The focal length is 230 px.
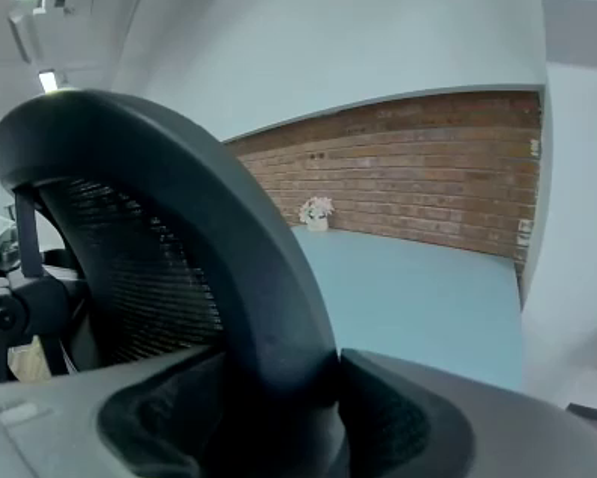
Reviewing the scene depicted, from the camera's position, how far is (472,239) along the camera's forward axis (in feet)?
3.09

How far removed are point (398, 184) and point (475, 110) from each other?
501 millimetres

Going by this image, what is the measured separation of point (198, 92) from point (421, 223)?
2255 mm

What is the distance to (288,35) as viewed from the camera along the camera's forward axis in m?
1.07

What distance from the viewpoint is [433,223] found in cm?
105.3

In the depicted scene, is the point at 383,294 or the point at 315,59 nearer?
the point at 383,294

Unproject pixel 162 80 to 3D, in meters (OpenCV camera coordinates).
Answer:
(-1.824, -2.167, 2.389)

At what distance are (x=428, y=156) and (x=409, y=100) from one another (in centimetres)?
28.1

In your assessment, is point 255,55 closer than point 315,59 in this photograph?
No

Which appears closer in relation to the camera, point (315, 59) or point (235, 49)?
point (315, 59)

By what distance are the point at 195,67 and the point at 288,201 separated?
1.70 metres

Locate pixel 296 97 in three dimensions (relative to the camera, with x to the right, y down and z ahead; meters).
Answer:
(-0.004, -0.833, 1.204)

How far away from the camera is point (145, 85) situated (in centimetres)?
289.5

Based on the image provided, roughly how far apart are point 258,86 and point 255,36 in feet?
1.20

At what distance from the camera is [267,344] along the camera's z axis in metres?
0.08

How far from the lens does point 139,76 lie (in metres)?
2.99

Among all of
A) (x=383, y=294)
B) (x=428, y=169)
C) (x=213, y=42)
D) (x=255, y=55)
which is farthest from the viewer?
(x=213, y=42)

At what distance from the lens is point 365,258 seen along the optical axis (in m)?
1.01

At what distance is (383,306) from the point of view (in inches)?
26.69

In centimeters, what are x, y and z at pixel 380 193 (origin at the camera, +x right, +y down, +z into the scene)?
(45.0, -24.6, 119.7)

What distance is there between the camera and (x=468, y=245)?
962mm

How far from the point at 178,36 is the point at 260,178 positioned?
2.04 metres

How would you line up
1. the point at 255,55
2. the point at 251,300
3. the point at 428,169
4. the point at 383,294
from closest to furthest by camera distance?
the point at 251,300 → the point at 383,294 → the point at 428,169 → the point at 255,55
